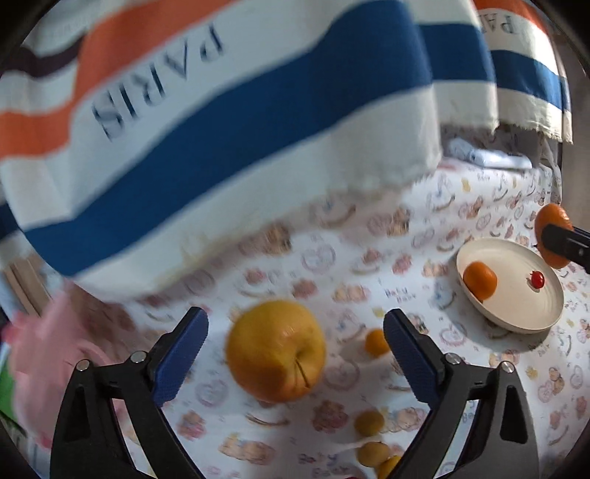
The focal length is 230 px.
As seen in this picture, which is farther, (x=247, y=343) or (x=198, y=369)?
(x=198, y=369)

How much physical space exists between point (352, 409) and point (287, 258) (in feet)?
0.533

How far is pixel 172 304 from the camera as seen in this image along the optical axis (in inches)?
9.30

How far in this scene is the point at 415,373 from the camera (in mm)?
71

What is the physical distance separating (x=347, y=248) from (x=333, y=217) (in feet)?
0.131

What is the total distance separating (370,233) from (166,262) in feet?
0.647

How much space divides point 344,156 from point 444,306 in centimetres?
21.8

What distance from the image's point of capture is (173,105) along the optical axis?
0.427ft

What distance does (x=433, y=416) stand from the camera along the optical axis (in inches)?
1.59

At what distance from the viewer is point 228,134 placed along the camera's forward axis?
14.0 cm

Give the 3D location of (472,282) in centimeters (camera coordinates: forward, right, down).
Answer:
(19.7, 20.4, 4.2)

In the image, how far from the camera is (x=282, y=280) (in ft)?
0.822

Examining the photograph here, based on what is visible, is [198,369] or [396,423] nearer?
[396,423]

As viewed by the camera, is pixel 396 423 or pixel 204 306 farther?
pixel 204 306

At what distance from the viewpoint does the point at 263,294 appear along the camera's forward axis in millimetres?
258

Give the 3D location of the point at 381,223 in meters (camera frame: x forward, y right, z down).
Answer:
(0.224, 0.092, -0.023)

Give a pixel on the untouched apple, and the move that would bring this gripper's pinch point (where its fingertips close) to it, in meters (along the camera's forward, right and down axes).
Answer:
(275,350), offset (0.010, -0.012, 0.036)

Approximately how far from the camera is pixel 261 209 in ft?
0.540
